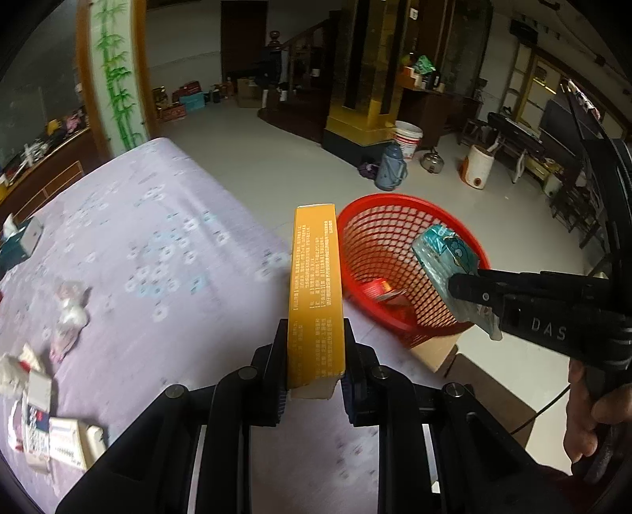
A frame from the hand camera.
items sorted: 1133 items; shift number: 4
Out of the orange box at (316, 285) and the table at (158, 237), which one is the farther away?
the table
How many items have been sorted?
1133 items
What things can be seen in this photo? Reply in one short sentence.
A gripper holding a small carton, a cloth-covered table with small items on it, a basket, a second gripper with a packet, a hand, and a staircase.
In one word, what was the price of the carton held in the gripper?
Unknown
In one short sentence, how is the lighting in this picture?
The room is lit by soft, fairly even light, with darker areas toward the back.
